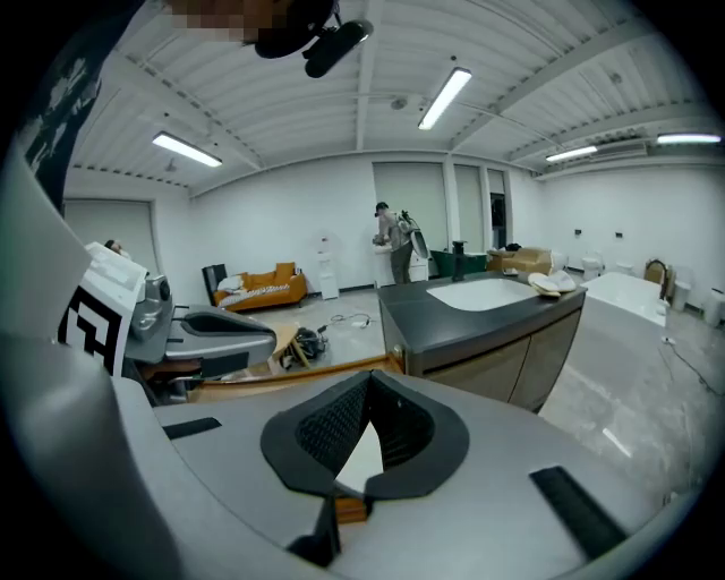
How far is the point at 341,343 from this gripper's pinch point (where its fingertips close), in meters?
1.692

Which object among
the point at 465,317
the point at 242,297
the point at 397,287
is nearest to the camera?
the point at 465,317

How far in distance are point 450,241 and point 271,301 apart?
3.703 meters

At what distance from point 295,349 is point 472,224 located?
13.495ft

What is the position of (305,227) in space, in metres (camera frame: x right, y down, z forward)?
(-1.253, -1.175, 3.026)

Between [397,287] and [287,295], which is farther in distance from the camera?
[287,295]

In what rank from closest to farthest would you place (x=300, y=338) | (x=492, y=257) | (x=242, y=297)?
(x=300, y=338) → (x=242, y=297) → (x=492, y=257)

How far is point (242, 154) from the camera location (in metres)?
1.881

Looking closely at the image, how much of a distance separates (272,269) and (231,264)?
96.0 centimetres

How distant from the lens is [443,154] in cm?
288.9

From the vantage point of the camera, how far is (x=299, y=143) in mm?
2286

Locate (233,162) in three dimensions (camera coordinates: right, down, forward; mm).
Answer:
(-2528, -2328, 2213)

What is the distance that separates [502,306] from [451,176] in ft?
12.319

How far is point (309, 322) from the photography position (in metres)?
2.251

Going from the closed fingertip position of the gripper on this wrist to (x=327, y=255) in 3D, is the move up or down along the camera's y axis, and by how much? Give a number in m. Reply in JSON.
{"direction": "up", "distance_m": 0.647}

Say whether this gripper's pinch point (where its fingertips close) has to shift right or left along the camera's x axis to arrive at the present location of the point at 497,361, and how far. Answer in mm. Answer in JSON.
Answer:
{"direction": "right", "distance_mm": 351}

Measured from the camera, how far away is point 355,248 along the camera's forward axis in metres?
3.231

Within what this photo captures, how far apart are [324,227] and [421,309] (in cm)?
303.5

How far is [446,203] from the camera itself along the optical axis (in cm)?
324.3

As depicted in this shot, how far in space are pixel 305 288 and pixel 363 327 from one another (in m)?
1.811

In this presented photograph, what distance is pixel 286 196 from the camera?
2.833m

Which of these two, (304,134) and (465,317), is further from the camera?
(304,134)

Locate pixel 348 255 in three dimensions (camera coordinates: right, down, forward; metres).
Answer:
(-0.445, -0.649, 3.252)

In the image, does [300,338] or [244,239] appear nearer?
[300,338]

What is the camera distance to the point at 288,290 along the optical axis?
107.08 inches

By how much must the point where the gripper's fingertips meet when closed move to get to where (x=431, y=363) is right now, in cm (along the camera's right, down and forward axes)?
(13.4, 10.5, 23.2)

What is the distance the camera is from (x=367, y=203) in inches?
119.77
